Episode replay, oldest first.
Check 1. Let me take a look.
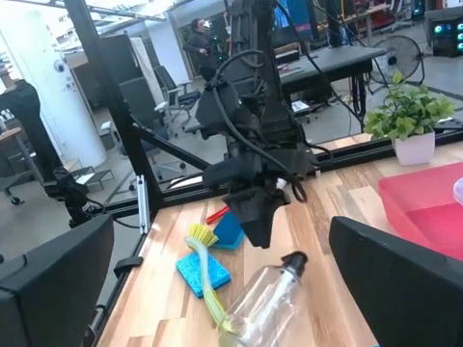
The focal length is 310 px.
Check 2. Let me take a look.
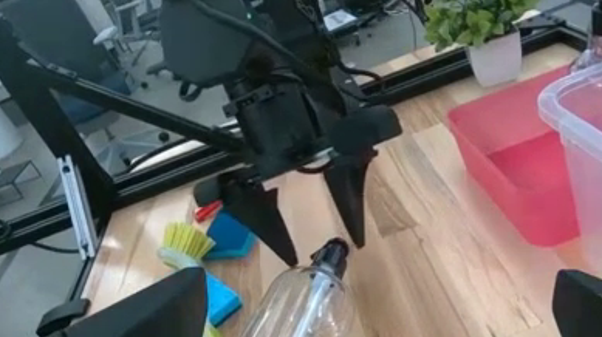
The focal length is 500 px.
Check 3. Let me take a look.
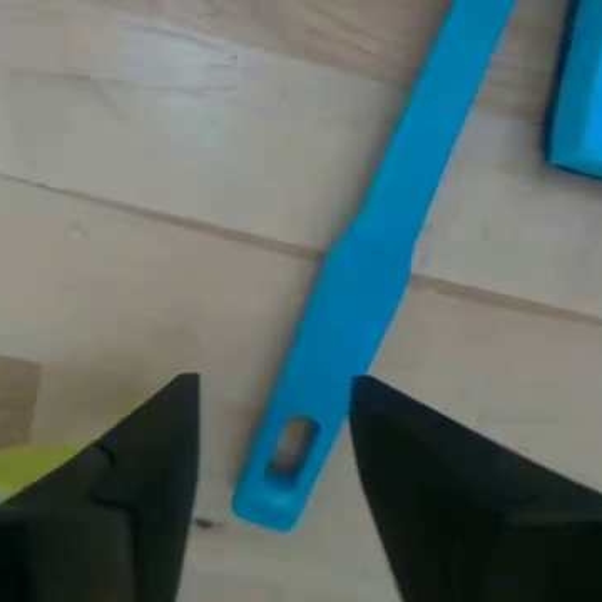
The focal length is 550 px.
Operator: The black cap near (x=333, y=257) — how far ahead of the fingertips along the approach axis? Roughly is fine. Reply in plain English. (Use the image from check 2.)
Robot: 0.29 m from the fingertips.
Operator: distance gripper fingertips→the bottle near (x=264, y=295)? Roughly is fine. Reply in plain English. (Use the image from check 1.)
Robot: The gap is 0.32 m.
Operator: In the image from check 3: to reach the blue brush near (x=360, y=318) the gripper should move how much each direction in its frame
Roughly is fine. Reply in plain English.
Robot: Approximately 0.03 m to the right, 0.00 m up and 0.04 m forward.
